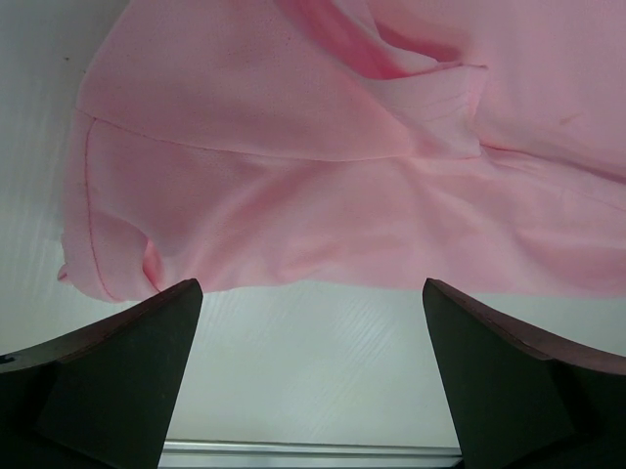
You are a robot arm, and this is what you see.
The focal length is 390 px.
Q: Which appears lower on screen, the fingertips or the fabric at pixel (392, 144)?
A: the fingertips
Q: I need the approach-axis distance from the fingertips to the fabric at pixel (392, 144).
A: 0.078 meters
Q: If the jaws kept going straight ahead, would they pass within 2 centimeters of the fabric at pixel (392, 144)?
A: no
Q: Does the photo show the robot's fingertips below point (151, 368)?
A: no
